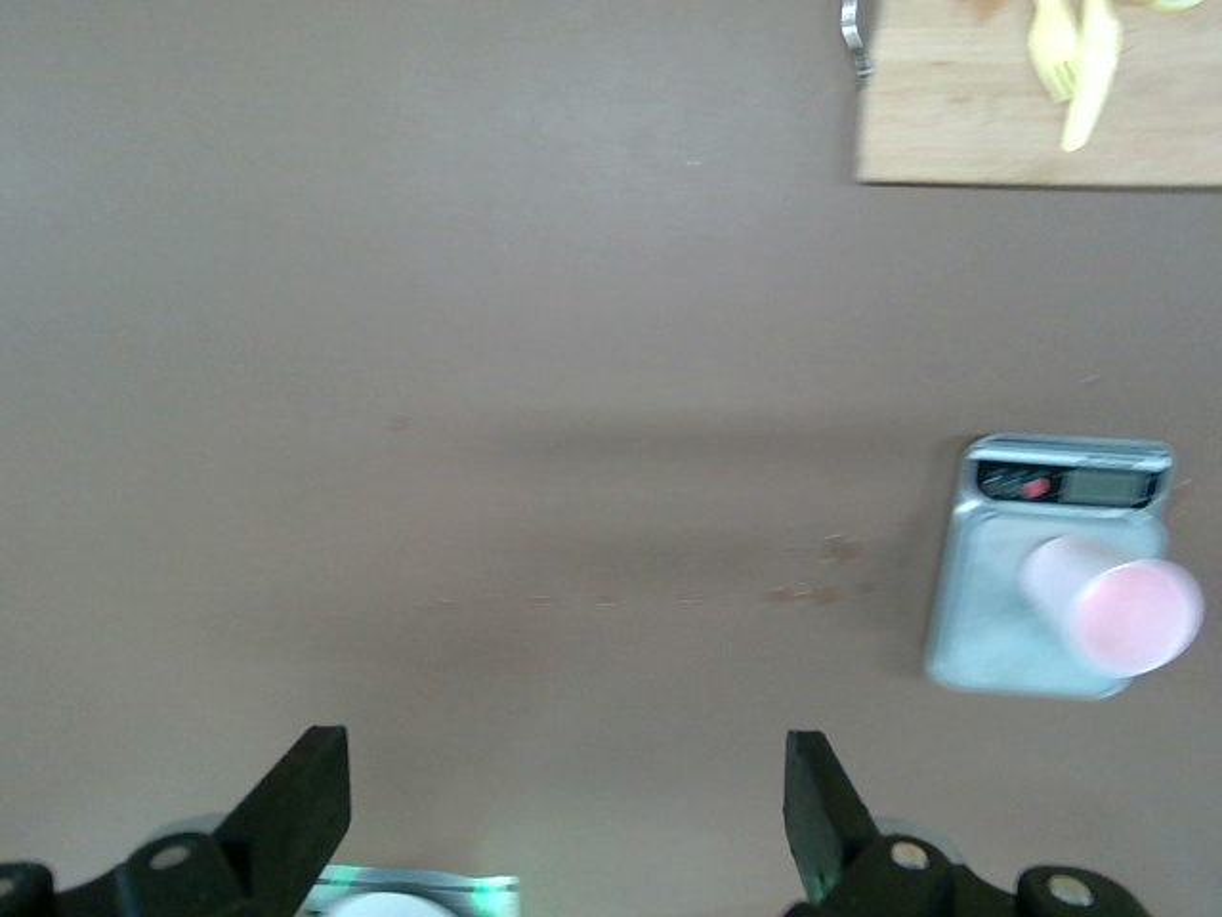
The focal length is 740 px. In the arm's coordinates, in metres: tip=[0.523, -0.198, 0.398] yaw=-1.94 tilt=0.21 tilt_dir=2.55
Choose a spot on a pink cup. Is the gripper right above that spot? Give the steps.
Pink cup: pixel (1127, 612)
Going straight down, the gripper lands at: (627, 392)
Gap right in the image ≈ 0.303 m
Gap up in the image ≈ -0.113 m
Image right, in the arm's axes = (cos(yaw), sin(yaw)) = (cos(-1.94), sin(-1.94)) = (-0.361, -0.933)
Image up, in the arm's axes = (-sin(yaw), cos(yaw)) = (0.933, -0.361)
Move = gap right · image right + gap up · image up = 0.303 · (-0.361, -0.933) + (-0.113) · (0.933, -0.361) = (-0.215, -0.242) m
Target = tip + move = (0.523, -0.198) + (-0.215, -0.242) = (0.308, -0.440) m
Distance to move = √((-0.215)² + (-0.242)²) = 0.324 m
Lined up (within 0.02 m)? 0.324 ≥ 0.02, so no
